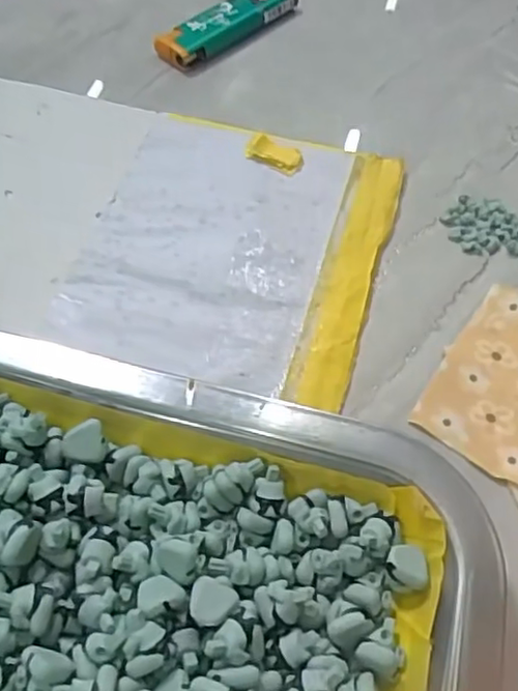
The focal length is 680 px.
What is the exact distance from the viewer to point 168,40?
1.038 ft

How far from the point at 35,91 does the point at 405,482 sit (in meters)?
0.240

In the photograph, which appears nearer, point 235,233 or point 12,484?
point 12,484

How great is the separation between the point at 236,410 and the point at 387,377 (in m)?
0.059

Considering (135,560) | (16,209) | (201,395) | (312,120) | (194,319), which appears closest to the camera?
(135,560)

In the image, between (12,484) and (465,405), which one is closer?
(12,484)

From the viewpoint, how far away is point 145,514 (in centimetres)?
19.6

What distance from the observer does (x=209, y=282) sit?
248mm

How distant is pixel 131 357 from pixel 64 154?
109mm

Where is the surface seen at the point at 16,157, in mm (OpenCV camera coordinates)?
(-103, -79, 283)

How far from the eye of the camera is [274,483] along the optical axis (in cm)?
19.9

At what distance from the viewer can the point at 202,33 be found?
321 mm

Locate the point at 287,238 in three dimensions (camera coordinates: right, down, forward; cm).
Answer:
(1.1, -4.1, 26.1)

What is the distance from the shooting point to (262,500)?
19.7 centimetres

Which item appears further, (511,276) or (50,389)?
(511,276)

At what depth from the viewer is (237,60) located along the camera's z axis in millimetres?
324

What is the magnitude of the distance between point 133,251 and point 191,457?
0.291 feet

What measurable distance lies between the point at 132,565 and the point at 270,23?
0.274 m

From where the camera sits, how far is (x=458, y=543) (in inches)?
7.31

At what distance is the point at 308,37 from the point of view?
33.9 cm

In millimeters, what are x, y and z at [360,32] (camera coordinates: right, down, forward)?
(52, -162, 345)

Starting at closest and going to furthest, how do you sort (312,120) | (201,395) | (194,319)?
(201,395)
(194,319)
(312,120)

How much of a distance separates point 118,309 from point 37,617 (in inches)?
4.20
